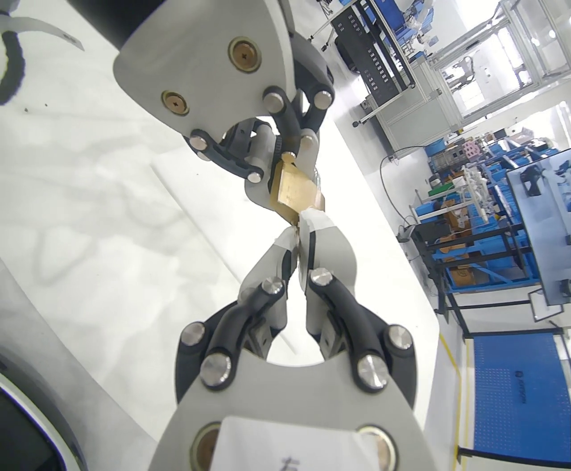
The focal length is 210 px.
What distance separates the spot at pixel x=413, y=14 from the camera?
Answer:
The distance between the lens and the spot at pixel x=413, y=14 is 2.39 m.
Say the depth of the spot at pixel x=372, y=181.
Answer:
The depth of the spot at pixel x=372, y=181 is 2.38 m.
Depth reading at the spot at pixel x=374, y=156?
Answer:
The range from the camera to the spot at pixel x=374, y=156 is 2.67 m.
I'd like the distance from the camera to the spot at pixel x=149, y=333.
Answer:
The distance between the camera and the spot at pixel x=149, y=333 comes out to 0.18 m.
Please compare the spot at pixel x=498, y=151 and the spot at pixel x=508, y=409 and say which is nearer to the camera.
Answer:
Checking the spot at pixel x=498, y=151 against the spot at pixel x=508, y=409, the one with less depth is the spot at pixel x=508, y=409.
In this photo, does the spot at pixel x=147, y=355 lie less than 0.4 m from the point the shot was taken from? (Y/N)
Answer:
Y
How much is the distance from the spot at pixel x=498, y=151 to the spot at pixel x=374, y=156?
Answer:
The Euclidean distance from the spot at pixel x=498, y=151 to the spot at pixel x=374, y=156 measures 3.65 m.
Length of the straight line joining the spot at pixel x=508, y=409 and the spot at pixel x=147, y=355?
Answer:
In the real scene, the spot at pixel x=508, y=409 and the spot at pixel x=147, y=355 are separated by 3.56 m, point to point.
